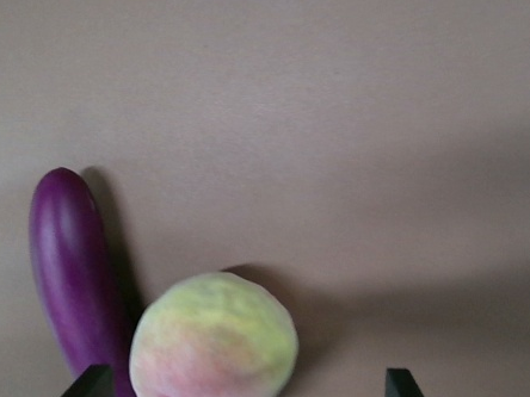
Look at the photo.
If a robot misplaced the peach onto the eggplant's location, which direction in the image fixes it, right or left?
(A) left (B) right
B
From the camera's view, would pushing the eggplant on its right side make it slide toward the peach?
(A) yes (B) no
B
